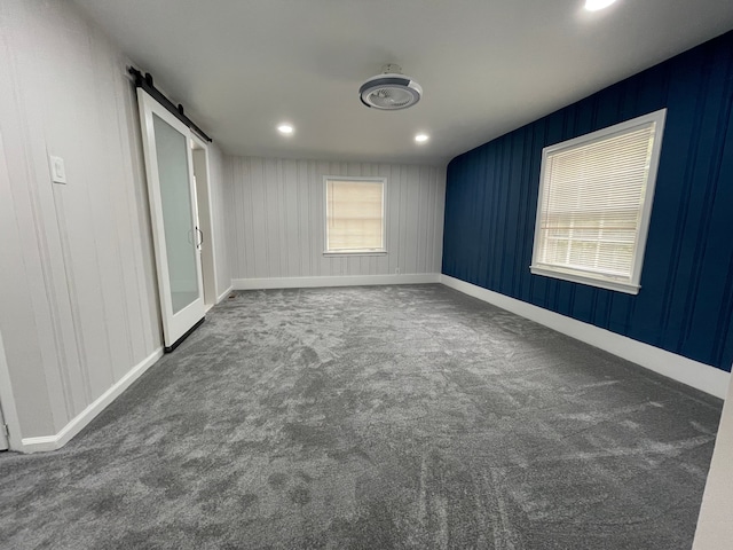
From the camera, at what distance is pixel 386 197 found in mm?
5930

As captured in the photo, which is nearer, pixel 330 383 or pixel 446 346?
pixel 330 383

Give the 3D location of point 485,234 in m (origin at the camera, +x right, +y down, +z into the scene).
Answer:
(1.92, -0.66, 4.78)

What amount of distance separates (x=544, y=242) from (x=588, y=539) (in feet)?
10.5

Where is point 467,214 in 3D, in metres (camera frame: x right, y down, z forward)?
(1.81, -1.08, 5.29)

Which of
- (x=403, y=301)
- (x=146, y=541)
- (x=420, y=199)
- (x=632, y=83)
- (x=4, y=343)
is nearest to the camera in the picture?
(x=146, y=541)

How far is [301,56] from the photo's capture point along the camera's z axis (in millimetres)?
2297

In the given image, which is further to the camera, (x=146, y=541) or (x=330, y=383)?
(x=330, y=383)

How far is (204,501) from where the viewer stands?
1.26m

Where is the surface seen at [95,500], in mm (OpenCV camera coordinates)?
(-1157, 961, 1262)

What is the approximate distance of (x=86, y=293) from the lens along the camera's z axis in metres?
1.78

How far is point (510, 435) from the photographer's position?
1.69m

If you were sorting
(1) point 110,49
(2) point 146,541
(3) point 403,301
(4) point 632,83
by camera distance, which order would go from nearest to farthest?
(2) point 146,541 → (1) point 110,49 → (4) point 632,83 → (3) point 403,301

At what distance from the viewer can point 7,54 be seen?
1.35m

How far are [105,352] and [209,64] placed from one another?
7.59ft

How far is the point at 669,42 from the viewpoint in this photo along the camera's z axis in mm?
2131

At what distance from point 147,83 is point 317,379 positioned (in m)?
2.80

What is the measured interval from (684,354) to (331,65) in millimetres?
3616

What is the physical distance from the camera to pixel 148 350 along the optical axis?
2.47m

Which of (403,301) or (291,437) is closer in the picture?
(291,437)

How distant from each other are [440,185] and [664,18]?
4.23m

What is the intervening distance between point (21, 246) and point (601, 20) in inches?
138

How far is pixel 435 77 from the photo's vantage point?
102 inches
